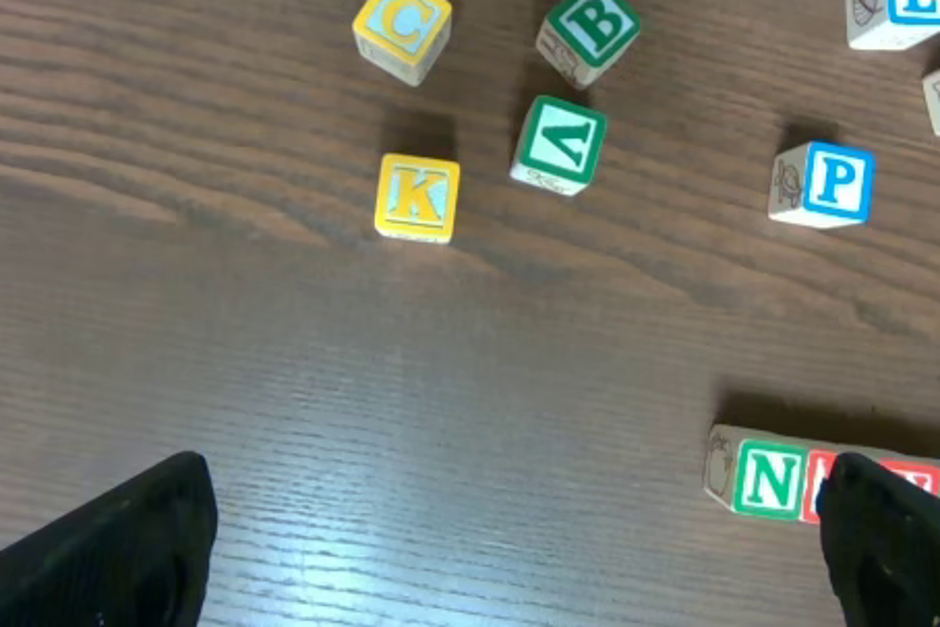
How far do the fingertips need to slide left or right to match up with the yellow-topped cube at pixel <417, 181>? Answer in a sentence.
To be in line with the yellow-topped cube at pixel <417, 181>, the fingertips should slide 0.036 m left.
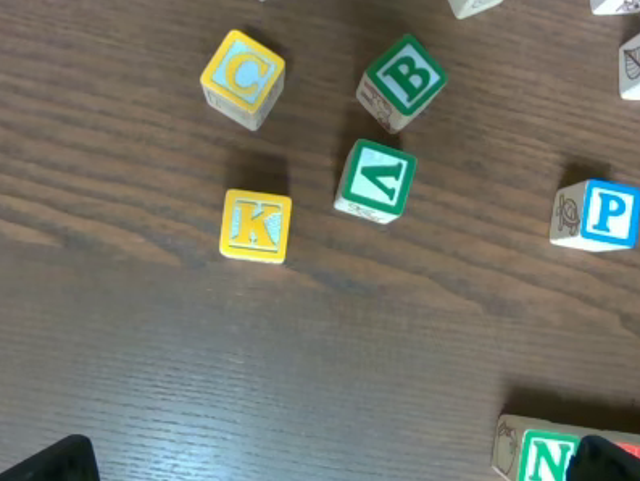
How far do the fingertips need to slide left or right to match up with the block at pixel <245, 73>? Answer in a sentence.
To be in line with the block at pixel <245, 73>, the fingertips should slide 0.038 m left.
